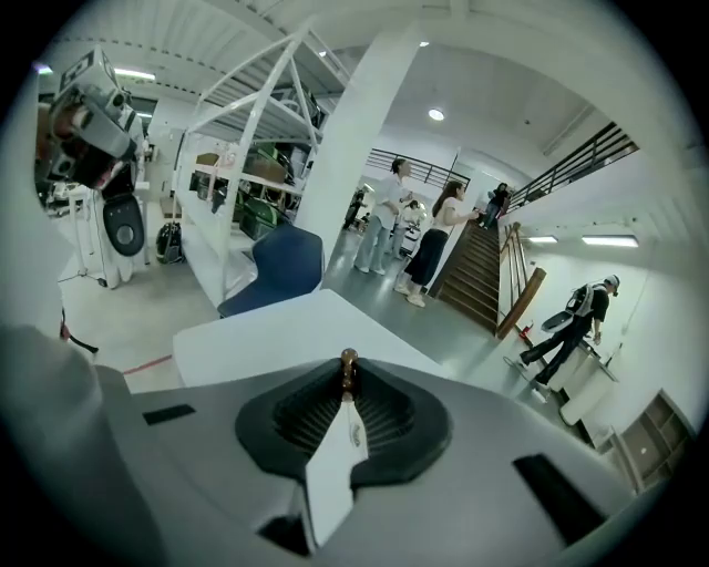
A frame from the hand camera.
true distance pixel column 378, row 278 to the staircase at column 476, row 267	2.38 m
true distance pixel column 382, row 147 to pixel column 350, row 179	6.46 m
true distance pixel column 363, row 261 to pixel column 322, row 147	1.67 m
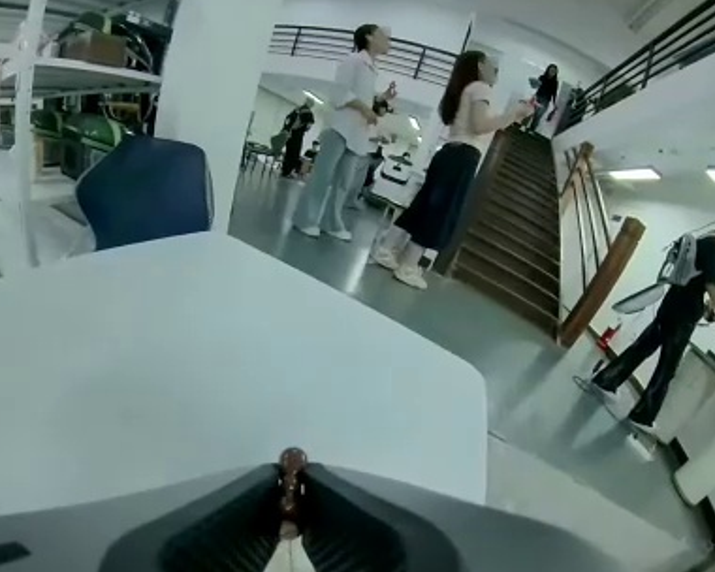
true distance the staircase at column 527, row 215 to pixel column 476, row 149	2.32 m
true distance pixel column 66, row 490 to pixel column 520, row 298	3.16 m
true distance pixel column 527, row 192 to pixel column 277, row 426	4.59 m
